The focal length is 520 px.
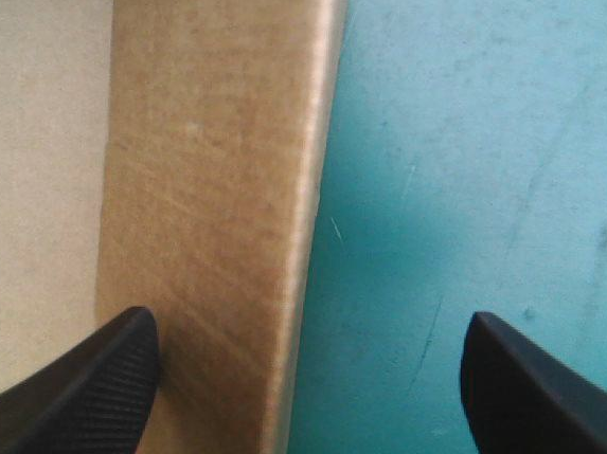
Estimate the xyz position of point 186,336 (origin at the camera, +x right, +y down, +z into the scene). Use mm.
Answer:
(-26, 25, 120)

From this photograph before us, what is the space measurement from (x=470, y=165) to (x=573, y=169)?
0.035m

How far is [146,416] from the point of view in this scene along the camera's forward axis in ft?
0.381

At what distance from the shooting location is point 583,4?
6.88 inches

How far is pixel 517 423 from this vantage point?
96mm

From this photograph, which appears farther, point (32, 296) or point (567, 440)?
point (32, 296)

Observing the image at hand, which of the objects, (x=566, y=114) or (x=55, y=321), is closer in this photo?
(x=566, y=114)

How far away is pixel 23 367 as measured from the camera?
8.38 inches

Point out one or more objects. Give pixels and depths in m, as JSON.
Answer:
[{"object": "box", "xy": [211, 170], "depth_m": 0.110}]

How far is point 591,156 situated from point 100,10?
18.1 cm

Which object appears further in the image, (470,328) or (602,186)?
(602,186)

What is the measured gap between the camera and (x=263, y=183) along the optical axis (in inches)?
3.65

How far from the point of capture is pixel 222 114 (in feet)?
0.347

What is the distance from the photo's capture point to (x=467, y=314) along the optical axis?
19.6 cm

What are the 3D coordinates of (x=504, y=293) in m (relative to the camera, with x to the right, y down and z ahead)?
(0.074, 0.024, 0.194)

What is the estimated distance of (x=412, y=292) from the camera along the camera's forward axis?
7.74 inches

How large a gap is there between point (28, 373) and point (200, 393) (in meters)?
0.135

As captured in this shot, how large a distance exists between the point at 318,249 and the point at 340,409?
0.064m
